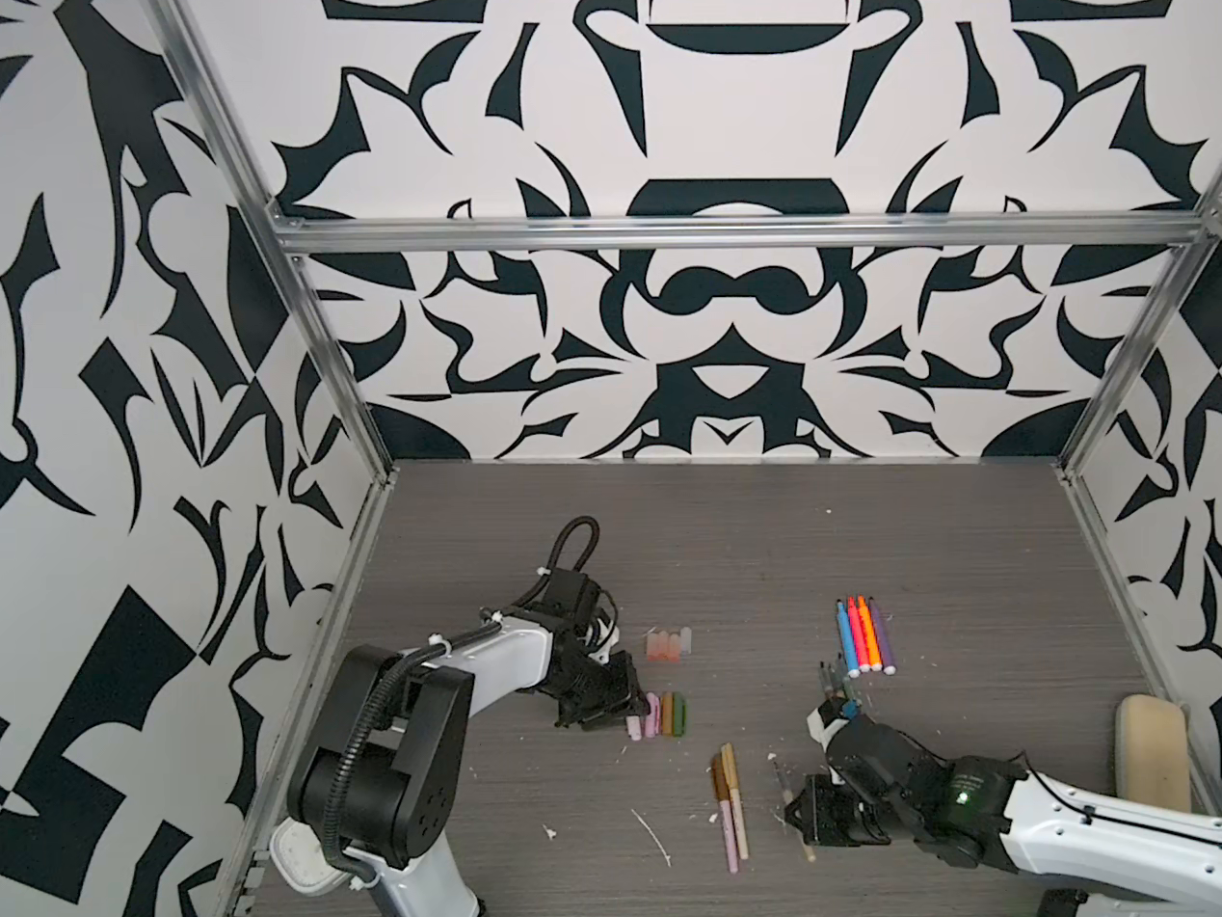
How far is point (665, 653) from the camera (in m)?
0.99
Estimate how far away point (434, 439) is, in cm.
122.6
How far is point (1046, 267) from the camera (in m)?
1.01
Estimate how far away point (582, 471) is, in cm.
126.8
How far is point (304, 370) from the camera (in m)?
1.05
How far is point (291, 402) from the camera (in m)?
1.03
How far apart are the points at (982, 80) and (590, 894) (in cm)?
101.8
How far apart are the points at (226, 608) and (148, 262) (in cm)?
39.4
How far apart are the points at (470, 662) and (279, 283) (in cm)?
71.9
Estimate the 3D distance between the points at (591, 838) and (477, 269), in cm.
75.5
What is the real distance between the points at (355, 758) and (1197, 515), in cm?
103.6
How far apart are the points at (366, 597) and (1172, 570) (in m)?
1.16
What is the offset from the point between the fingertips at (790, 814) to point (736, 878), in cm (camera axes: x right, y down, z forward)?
-6.0, 7.5, 0.7
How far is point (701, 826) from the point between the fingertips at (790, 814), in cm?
11.3
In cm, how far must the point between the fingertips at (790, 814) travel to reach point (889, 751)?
23.3
